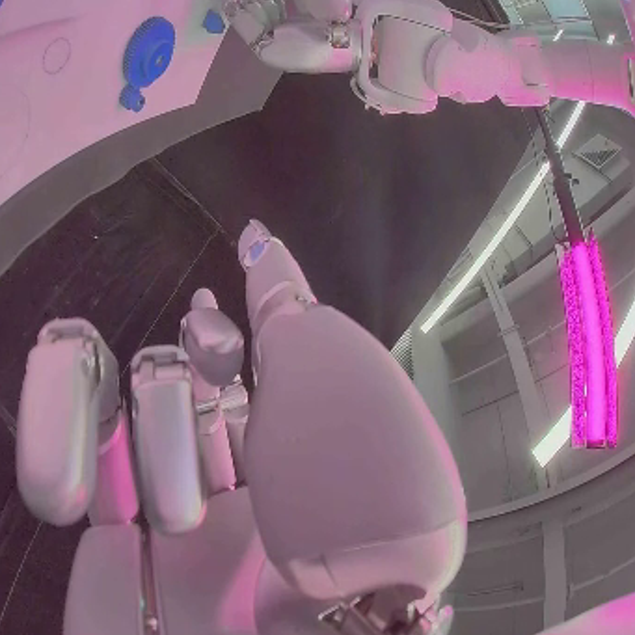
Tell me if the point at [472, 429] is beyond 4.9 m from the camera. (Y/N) N
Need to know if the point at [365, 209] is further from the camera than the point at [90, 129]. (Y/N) Y
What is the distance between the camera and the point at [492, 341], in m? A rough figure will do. 2.5
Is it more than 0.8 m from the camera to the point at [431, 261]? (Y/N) Y
